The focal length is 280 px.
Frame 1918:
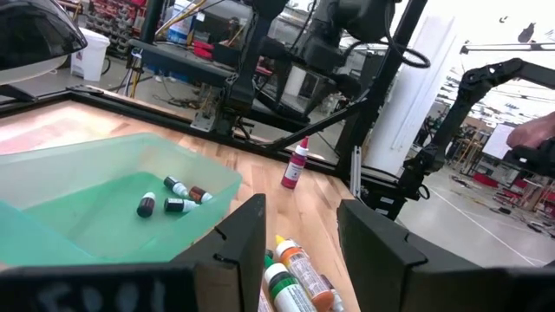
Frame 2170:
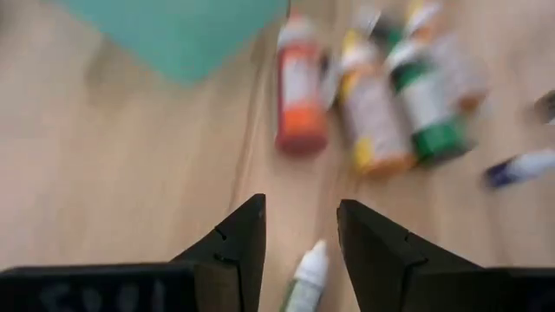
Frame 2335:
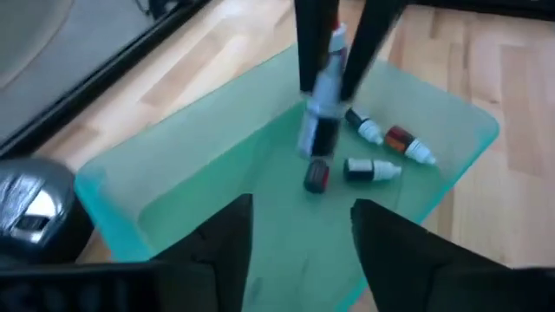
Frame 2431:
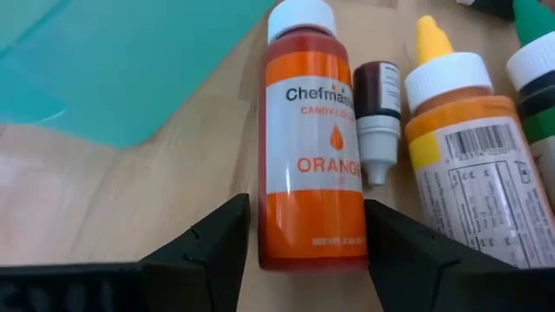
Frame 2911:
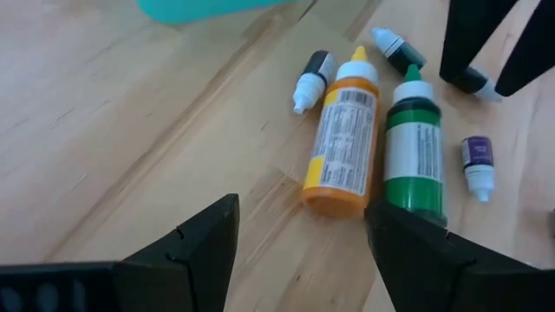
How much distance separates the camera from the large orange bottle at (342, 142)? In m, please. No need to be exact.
approximately 0.15 metres

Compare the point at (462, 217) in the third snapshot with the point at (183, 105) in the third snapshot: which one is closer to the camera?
the point at (462, 217) in the third snapshot

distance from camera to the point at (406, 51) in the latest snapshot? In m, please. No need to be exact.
approximately 0.21 metres

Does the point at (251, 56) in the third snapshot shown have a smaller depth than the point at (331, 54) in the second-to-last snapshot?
no

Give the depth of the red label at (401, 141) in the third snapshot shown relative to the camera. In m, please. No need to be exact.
approximately 0.26 metres

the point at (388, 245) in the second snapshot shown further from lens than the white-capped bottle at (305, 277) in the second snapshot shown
no

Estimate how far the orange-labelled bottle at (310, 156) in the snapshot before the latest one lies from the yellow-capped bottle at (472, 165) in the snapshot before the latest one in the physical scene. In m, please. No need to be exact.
approximately 0.05 metres

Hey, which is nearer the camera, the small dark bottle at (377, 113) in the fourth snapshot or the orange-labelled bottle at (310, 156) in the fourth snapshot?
the orange-labelled bottle

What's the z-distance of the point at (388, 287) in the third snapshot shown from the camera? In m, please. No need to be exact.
approximately 0.08 metres

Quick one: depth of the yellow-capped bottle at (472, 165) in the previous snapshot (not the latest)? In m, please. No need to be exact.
approximately 0.09 metres

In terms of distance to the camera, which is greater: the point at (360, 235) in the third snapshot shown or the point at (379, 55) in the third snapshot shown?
the point at (379, 55) in the third snapshot shown

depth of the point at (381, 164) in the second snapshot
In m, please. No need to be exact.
approximately 0.18 metres

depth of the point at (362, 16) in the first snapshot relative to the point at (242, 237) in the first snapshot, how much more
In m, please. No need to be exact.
approximately 0.35 metres

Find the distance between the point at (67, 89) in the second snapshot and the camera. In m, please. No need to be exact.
approximately 0.19 metres

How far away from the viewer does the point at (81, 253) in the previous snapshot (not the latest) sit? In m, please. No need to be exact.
approximately 0.11 metres

